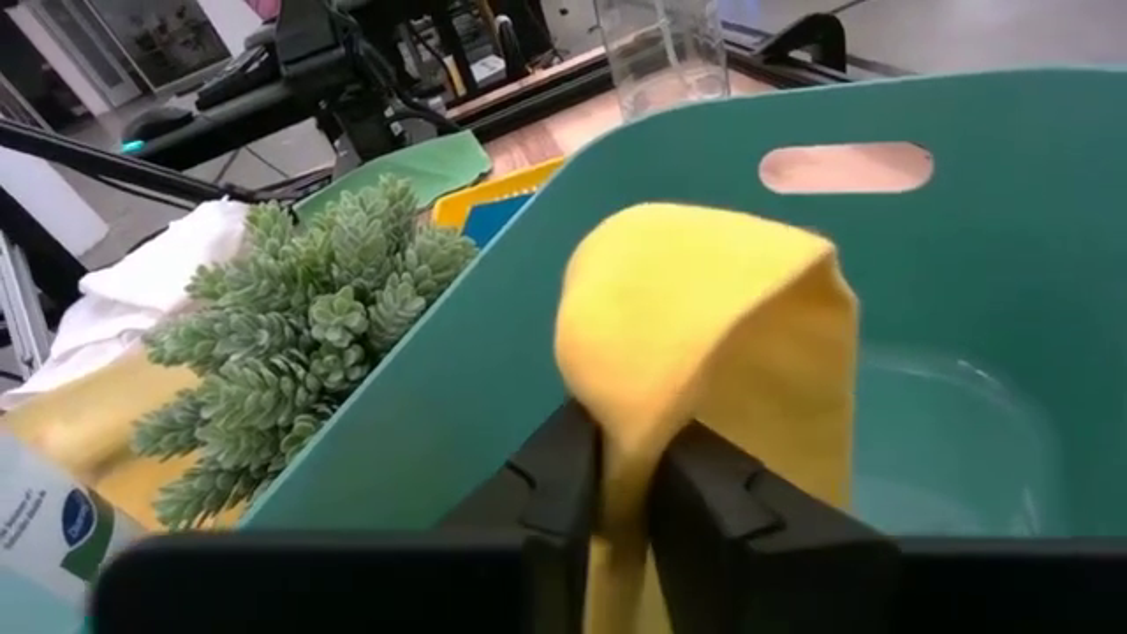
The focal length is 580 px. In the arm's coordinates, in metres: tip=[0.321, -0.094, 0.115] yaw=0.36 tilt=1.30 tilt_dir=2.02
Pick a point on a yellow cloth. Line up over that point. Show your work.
Yellow cloth: at (715, 335)
Where the gripper would land: (619, 418)
Offset right in the image ~ 0.020 m
Offset up in the image ~ -0.009 m (measured parallel to the ground, though from here the point appears above the landing spot)
Image right, in the arm's axes = (cos(yaw), sin(yaw)) = (cos(0.36), sin(0.36)) = (0.936, 0.352)
Image up, in the arm's axes = (-sin(yaw), cos(yaw)) = (-0.352, 0.936)
Move = offset right * image right + offset up * image up = 0.020 * (0.936, 0.352) + (-0.009) * (-0.352, 0.936) = (0.022, -0.001) m
New position = tip + move = (0.321, -0.094) + (0.022, -0.001) = (0.343, -0.095) m
Distance to move = sqrt(0.022**2 + (-0.001)**2) = 0.022 m
Lined up already (within 0.02 m)? 0.022 >= 0.02, so no
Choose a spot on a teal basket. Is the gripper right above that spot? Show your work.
Teal basket: at (987, 302)
Where the gripper would land: (619, 418)
Offset right in the image ~ 0.126 m
Offset up in the image ~ 0.097 m
Image right, in the arm's axes = (cos(yaw), sin(yaw)) = (cos(0.36), sin(0.36)) = (0.936, 0.352)
Image up, in the arm's axes = (-sin(yaw), cos(yaw)) = (-0.352, 0.936)
Move = offset right * image right + offset up * image up = 0.126 * (0.936, 0.352) + 0.097 * (-0.352, 0.936) = (0.084, 0.135) m
New position = tip + move = (0.321, -0.094) + (0.084, 0.135) = (0.405, 0.041) m
Distance to move = sqrt(0.084**2 + 0.135**2) = 0.159 m
Lined up (within 0.02 m)? 0.159 >= 0.02, so no
